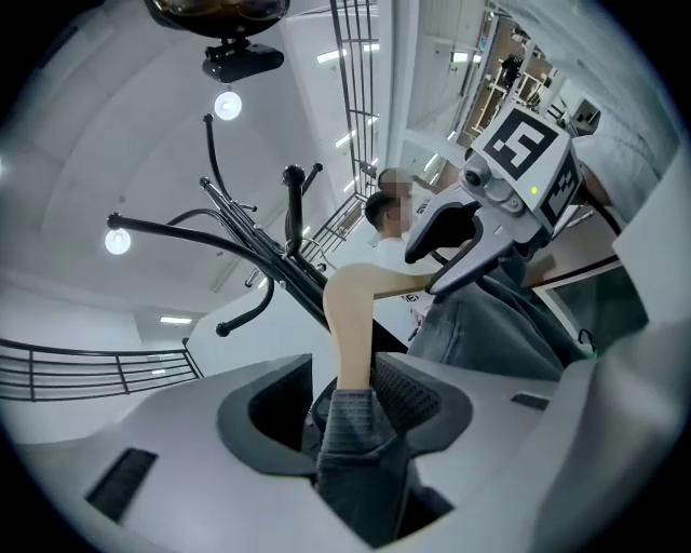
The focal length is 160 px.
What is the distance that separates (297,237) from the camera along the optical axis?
181 millimetres

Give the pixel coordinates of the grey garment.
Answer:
(486, 329)

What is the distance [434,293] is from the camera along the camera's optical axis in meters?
0.159

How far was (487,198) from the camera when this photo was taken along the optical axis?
11.9 centimetres

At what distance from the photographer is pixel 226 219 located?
0.254 meters

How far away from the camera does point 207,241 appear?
17.4 centimetres

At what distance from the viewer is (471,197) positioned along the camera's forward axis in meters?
0.133

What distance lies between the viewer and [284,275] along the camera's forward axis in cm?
20.7

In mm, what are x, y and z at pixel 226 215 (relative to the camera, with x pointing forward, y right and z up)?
(255, -226, 115)

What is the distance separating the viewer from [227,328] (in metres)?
0.194

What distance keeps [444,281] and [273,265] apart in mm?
209

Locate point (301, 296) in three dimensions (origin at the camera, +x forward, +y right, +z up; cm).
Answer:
(19.9, -5.6, -2.5)

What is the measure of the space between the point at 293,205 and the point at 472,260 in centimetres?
18.2
